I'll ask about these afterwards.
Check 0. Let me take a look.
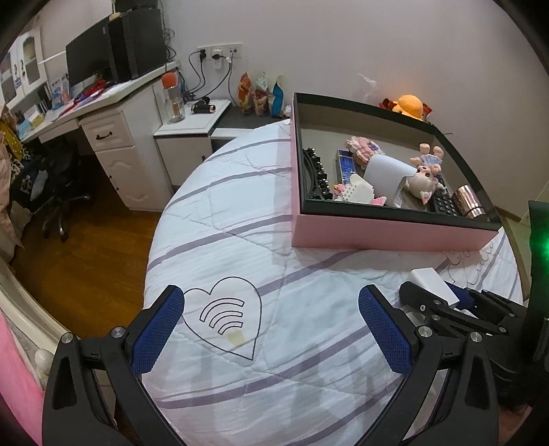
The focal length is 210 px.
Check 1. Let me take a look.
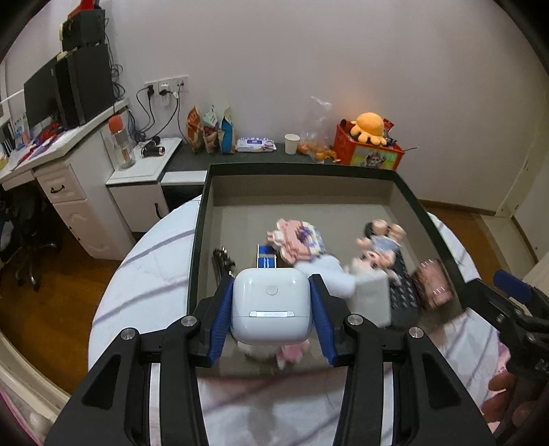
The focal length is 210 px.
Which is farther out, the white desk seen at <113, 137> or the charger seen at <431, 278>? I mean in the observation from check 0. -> The white desk is further away.
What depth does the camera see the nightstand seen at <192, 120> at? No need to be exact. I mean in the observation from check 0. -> It's about 900 mm away.
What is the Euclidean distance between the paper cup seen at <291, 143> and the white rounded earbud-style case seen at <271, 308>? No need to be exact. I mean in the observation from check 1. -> They're about 994 mm apart.
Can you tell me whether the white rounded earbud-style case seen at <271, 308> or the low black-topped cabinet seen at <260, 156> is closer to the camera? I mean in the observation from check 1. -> The white rounded earbud-style case.
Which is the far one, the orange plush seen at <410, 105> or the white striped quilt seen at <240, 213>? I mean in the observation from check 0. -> the orange plush
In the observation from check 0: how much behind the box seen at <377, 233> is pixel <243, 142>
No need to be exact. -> It's 120 mm farther away.
